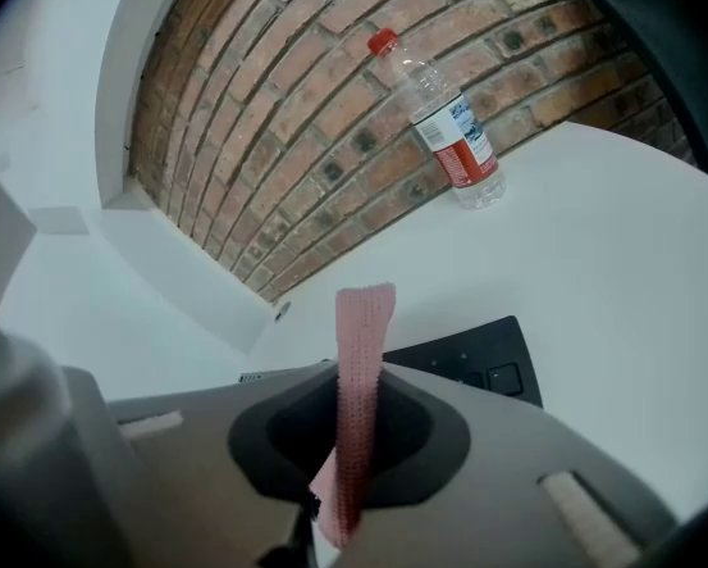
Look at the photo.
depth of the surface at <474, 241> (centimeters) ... 18
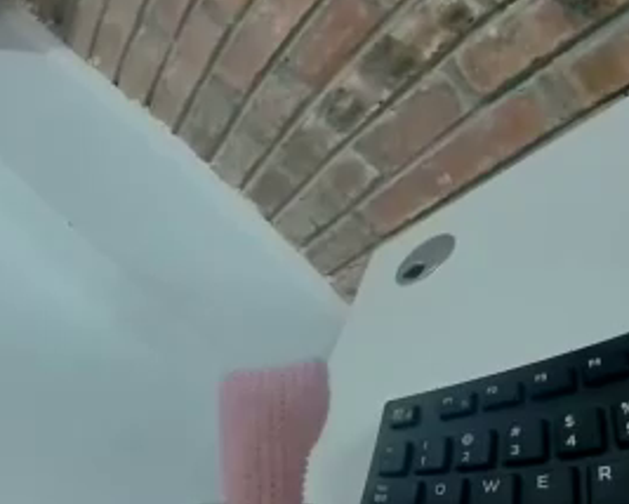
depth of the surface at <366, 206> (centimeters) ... 45
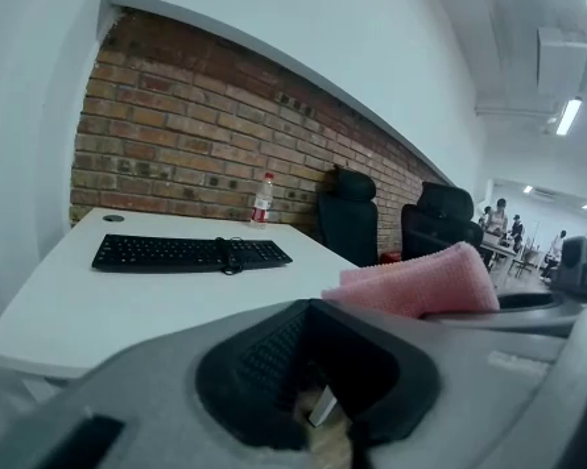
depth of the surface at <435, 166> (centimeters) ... 145
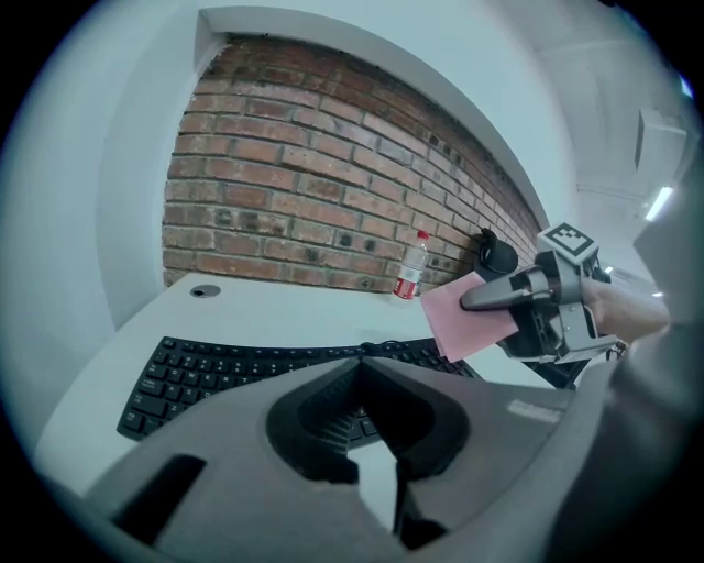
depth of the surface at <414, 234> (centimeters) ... 53
